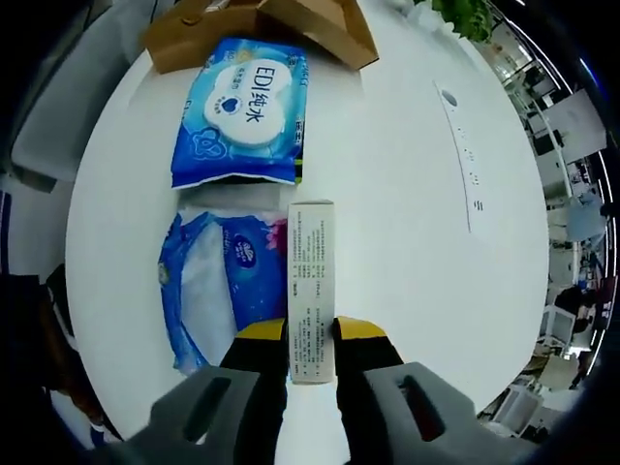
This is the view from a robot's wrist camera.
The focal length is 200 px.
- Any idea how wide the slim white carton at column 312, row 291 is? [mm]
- 28 millimeters
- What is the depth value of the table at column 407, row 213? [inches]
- 8.0 inches
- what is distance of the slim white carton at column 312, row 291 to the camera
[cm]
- 11.8 centimeters
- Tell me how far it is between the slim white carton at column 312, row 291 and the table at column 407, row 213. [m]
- 0.145 meters
